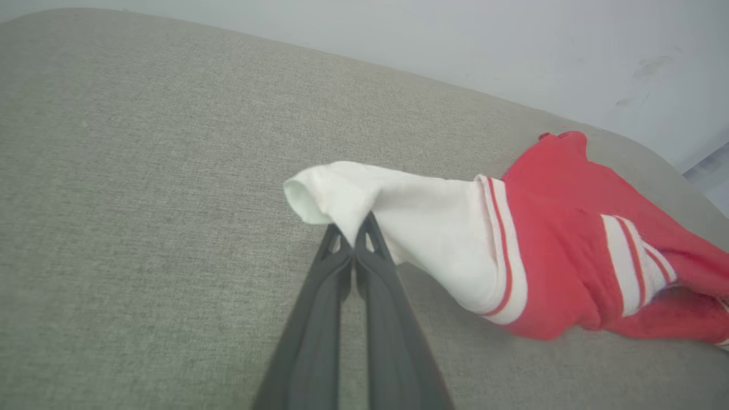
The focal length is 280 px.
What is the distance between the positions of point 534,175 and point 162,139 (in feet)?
1.137

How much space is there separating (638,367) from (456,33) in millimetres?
567

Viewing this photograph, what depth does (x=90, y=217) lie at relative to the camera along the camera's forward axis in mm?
148

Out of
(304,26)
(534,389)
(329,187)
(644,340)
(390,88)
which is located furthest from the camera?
(304,26)

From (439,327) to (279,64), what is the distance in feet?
1.022

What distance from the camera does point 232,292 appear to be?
147 mm

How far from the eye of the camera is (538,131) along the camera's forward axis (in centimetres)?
38.2

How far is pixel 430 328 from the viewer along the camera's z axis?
165 millimetres

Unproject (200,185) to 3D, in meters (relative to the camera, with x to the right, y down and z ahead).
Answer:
(-0.105, -0.006, 0.179)

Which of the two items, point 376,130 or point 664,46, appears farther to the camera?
point 664,46

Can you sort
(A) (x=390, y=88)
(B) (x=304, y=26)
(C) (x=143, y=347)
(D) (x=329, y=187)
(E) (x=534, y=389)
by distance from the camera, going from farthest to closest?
(B) (x=304, y=26) > (A) (x=390, y=88) > (E) (x=534, y=389) > (C) (x=143, y=347) > (D) (x=329, y=187)

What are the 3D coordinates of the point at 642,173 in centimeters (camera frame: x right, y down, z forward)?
(42.2, -3.2, 40.1)

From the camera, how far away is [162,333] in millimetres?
128

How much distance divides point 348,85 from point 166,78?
0.590ft

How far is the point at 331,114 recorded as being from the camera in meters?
0.269

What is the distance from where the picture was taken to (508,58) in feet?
1.917

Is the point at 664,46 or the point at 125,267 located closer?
the point at 125,267

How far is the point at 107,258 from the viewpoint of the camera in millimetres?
139

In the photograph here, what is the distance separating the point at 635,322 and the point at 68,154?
1.384 ft

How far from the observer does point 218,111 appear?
229 millimetres

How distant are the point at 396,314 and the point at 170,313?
0.419 ft

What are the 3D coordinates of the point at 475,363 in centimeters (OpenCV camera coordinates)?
(6.6, 9.9, 16.0)
